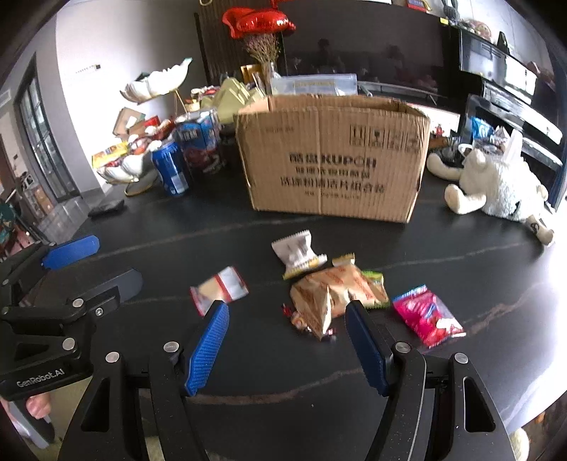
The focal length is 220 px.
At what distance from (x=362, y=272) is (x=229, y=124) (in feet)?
1.415

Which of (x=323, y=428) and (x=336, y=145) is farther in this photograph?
(x=336, y=145)

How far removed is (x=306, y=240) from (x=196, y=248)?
16.0 cm

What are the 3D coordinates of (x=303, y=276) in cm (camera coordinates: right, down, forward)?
(1.9, 3.7, 24.6)

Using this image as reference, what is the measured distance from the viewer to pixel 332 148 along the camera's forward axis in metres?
0.227

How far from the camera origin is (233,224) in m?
0.320

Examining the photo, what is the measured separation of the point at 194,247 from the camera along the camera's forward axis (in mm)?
298

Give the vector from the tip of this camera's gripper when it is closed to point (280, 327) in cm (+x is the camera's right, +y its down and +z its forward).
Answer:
(-0.8, 4.7, 7.9)

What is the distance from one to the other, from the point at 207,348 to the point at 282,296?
0.152 m

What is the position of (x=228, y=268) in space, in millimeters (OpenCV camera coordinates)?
(-72, 30, 259)

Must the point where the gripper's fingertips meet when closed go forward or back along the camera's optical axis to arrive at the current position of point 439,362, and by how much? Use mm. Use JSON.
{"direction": "back", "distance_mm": 64}

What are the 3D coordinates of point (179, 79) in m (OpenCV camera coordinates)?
(-0.281, -0.428, 0.395)

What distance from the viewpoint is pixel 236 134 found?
0.785ft

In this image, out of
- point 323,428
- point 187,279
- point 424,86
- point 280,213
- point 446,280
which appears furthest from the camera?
point 424,86

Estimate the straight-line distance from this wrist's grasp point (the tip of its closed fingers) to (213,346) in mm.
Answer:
53

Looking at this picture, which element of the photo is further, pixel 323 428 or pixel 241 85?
pixel 241 85

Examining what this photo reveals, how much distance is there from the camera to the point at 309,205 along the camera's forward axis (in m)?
0.297

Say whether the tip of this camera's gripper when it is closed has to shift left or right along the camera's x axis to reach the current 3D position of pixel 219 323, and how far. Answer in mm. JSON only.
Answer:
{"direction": "left", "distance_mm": 36}

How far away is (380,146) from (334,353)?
0.219m

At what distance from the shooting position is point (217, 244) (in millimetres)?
297

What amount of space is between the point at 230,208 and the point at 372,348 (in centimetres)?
31.7

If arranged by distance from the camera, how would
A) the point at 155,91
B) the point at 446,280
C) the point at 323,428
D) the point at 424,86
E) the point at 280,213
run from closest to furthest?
the point at 323,428 → the point at 446,280 → the point at 280,213 → the point at 155,91 → the point at 424,86

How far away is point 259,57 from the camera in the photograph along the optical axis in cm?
111.8

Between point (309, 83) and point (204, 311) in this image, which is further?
point (309, 83)

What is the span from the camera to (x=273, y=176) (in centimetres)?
27.4

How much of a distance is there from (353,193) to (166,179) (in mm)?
342

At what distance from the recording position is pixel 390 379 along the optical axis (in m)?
0.062
